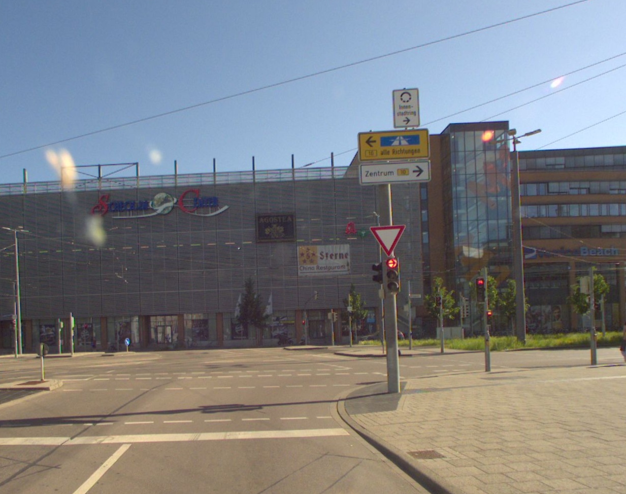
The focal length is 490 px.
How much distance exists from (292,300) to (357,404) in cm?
5653

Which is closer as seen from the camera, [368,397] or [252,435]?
[252,435]

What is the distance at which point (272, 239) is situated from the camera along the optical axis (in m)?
67.1

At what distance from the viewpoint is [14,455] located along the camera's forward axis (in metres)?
5.48

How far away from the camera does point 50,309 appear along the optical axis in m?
62.2

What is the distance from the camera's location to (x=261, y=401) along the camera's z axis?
35.3 ft

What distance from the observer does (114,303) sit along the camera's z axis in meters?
63.5

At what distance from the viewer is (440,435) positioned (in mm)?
6823

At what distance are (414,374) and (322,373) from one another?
123 inches

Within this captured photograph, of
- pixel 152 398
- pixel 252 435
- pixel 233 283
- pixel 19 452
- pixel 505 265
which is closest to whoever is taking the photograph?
pixel 19 452

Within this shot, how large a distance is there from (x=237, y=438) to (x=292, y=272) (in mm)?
60230

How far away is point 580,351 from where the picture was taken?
27.0 meters

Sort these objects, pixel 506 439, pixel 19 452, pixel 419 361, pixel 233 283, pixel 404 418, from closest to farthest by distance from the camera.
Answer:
pixel 19 452, pixel 506 439, pixel 404 418, pixel 419 361, pixel 233 283

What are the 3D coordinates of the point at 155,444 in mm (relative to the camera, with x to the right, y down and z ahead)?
(-2202, 2691, 6311)

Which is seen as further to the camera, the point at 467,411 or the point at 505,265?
the point at 505,265

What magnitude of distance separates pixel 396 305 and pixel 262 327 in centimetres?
1959

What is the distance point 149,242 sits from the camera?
65.3 metres

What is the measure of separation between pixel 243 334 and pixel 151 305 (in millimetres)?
13209

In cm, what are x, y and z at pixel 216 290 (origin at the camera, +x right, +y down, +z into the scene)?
(-1329, 573, 6527)

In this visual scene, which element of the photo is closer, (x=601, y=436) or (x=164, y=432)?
(x=601, y=436)

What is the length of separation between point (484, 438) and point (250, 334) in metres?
60.5

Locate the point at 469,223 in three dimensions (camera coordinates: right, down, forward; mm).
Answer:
(21068, -2714, 75419)

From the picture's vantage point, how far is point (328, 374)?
17.2 metres
